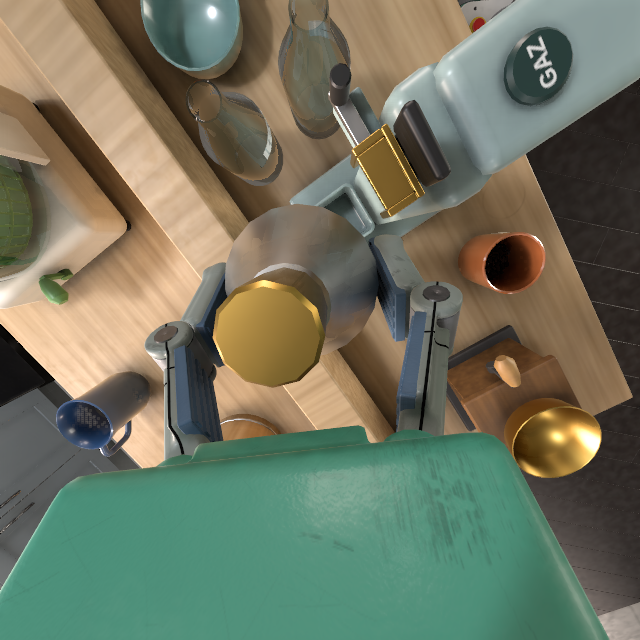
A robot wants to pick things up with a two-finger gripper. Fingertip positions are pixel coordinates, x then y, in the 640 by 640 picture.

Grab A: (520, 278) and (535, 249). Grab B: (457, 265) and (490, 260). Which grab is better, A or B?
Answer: B

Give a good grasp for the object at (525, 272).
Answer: [[481, 291], [492, 230]]

